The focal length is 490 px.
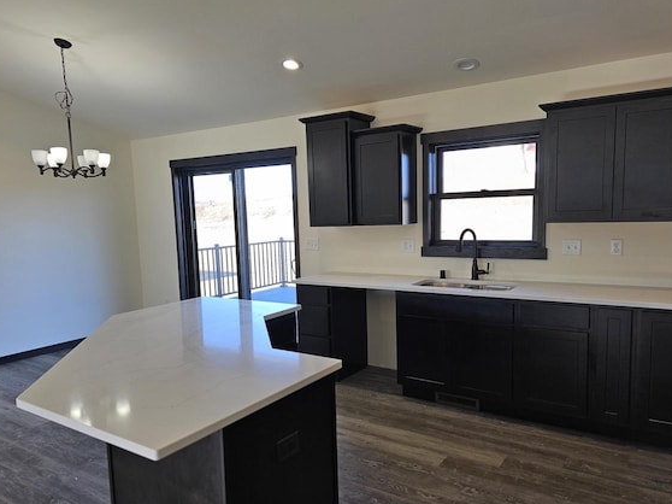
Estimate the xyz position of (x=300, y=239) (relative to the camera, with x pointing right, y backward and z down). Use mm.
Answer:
(-361, -4997, -126)

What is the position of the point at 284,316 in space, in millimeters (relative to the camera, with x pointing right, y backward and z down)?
(-315, -3013, 397)

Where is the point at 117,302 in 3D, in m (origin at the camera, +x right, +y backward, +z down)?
(-2.72, -6.08, 0.62)

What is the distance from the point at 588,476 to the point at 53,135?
577 cm

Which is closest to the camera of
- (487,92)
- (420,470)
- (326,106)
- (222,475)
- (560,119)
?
(222,475)

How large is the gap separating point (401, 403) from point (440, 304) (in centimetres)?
82

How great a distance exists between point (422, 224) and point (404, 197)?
352 mm

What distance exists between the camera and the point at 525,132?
12.2 ft

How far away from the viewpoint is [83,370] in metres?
1.85

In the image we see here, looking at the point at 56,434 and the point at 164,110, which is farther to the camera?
the point at 164,110

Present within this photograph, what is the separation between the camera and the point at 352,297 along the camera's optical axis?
14.4 ft

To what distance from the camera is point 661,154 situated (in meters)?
2.96

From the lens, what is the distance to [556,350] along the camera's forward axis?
3.14m

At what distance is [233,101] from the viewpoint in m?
4.68

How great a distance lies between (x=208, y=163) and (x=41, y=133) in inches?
69.4

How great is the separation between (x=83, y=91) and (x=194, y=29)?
198cm

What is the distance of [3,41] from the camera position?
3.94 meters

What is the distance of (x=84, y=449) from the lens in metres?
3.13

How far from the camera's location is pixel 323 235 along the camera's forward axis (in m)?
4.83

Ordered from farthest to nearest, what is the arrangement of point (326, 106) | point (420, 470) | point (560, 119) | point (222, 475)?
point (326, 106) > point (560, 119) > point (420, 470) > point (222, 475)

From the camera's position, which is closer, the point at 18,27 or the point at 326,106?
the point at 18,27

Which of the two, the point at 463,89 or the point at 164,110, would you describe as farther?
the point at 164,110

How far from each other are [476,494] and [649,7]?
9.08 feet
